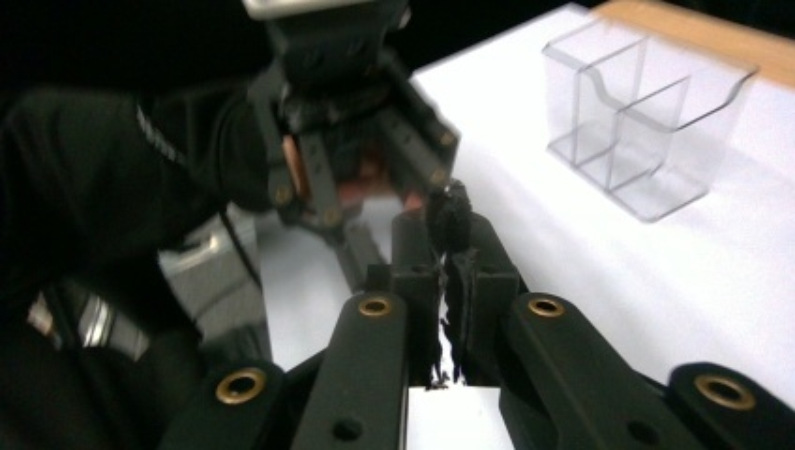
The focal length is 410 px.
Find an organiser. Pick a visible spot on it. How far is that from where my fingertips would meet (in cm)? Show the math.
Where the fingertips would meet: pixel (429, 248), depth ≈ 11.2 cm
Organiser: pixel (617, 115), depth ≈ 27.8 cm
Forward = object depth − fingertip depth = 27.8 − 11.2 = 16.6 cm
Right of the fingertips ≈ 14.3 cm
Down from the fingertips ≈ -8.1 cm
Distance = √(forward² + right² + down²) = √(16.6² + 14.3² + (-8.1)²) = 23.4 cm
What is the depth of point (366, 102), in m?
0.192
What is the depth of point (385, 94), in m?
0.196
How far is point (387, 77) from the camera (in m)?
0.199
